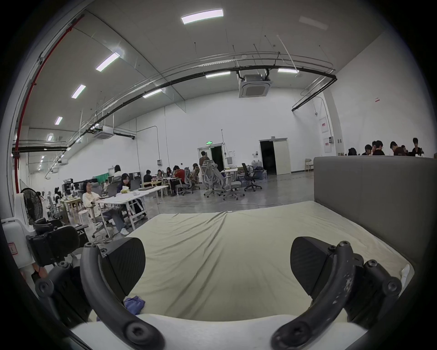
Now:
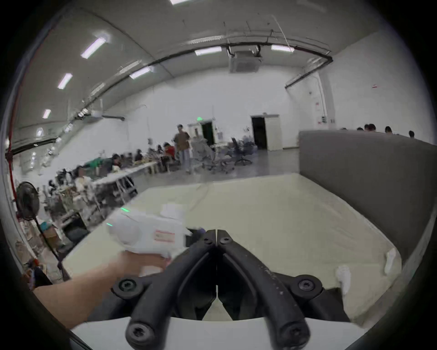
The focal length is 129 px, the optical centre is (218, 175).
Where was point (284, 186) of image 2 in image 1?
[301, 215]
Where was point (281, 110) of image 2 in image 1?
[288, 133]
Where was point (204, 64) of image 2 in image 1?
[214, 88]
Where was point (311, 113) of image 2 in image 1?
[318, 135]
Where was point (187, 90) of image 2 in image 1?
[197, 114]
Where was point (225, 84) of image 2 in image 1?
[235, 109]
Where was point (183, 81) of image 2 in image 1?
[193, 105]
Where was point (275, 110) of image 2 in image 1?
[283, 133]
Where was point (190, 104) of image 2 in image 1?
[200, 128]
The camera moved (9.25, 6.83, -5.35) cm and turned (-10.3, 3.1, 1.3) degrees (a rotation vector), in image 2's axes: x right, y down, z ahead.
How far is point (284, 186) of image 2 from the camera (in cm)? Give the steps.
In image 1: (301, 215)
Lens distortion: too large to triangulate
Depth ≈ 120.5 cm
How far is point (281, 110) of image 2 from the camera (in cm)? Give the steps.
In image 1: (288, 133)
Lens distortion: too large to triangulate
Depth ≈ 592.4 cm
